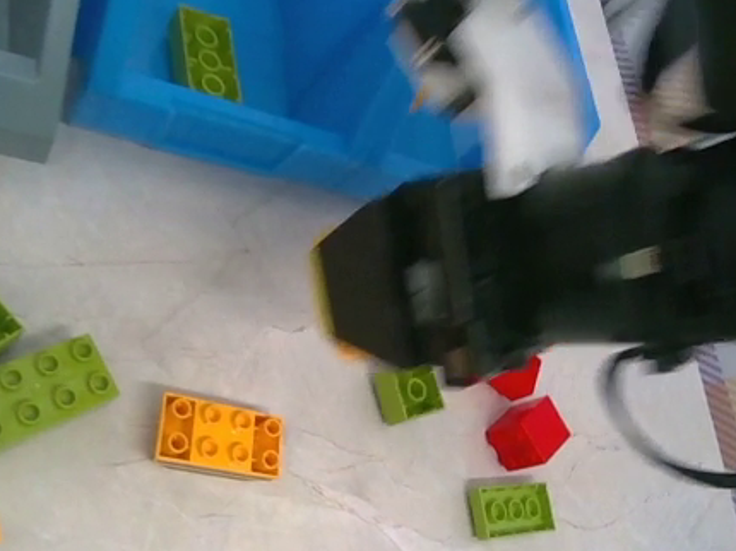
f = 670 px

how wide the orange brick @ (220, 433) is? Approximately 3.4 cm
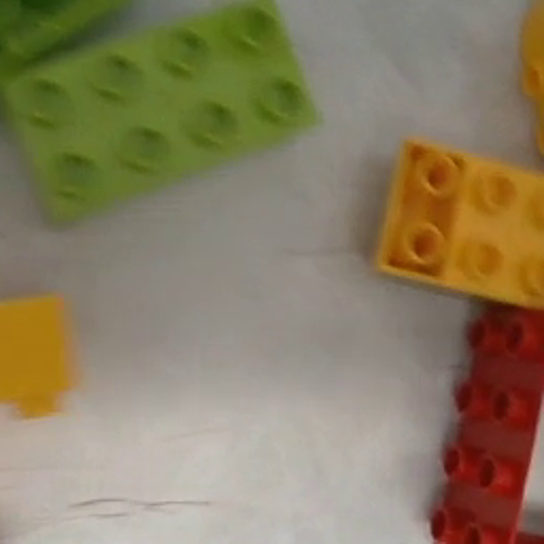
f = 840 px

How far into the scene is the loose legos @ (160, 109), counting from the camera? Approximately 17.8 cm
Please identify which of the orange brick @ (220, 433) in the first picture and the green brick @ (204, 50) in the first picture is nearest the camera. The orange brick
